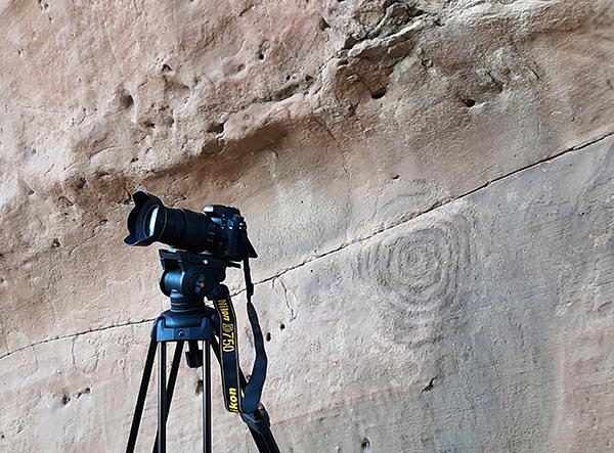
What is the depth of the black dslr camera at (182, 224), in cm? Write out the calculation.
Opposite edges: (126, 228), (254, 248)
Actual span ≈ 18.8 cm
Apparent span = √((254 - 126)² + (248 - 228)²) = 130 px
Focal length ≈ 670 px
Distance = focal length · actual span / apparent span = 670 · 18.8 / 130 = 96.9 cm
